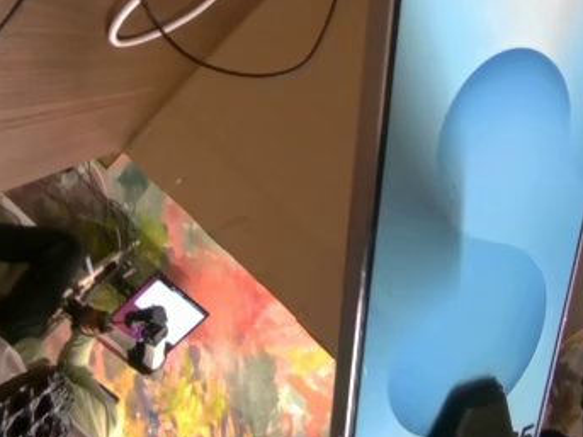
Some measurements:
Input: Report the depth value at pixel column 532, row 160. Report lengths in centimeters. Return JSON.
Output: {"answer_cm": 12.2}
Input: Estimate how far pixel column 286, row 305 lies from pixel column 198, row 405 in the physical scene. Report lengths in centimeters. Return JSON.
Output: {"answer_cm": 201.5}
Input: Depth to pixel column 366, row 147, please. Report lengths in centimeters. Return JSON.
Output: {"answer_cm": 10.6}
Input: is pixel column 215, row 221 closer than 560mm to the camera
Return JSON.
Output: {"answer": false}
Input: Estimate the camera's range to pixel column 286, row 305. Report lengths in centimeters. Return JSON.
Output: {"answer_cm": 103.4}
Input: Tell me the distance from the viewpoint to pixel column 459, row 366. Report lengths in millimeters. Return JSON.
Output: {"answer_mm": 132}
